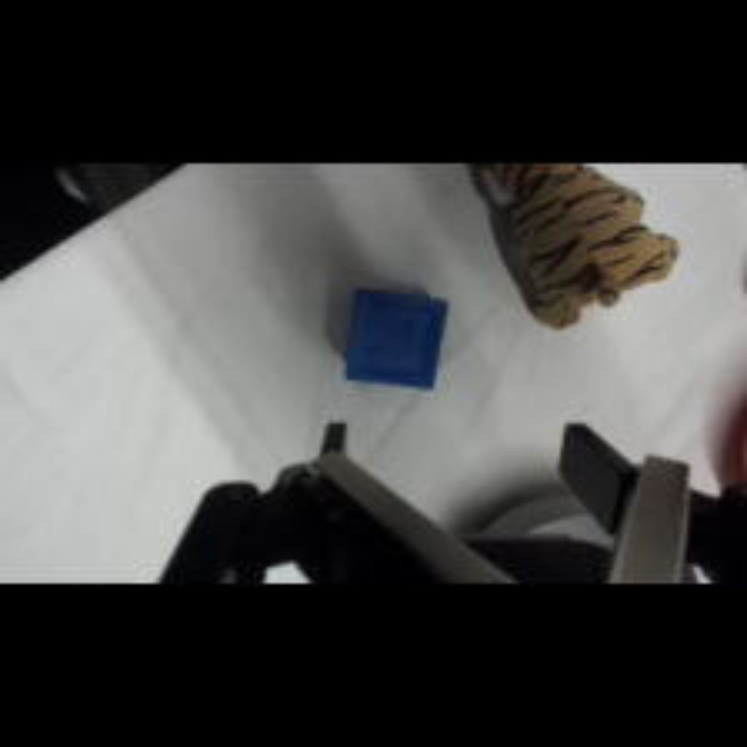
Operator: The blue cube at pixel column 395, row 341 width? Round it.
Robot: Approx. 6 centimeters
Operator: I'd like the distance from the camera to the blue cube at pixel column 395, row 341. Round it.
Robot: Approx. 25 centimeters
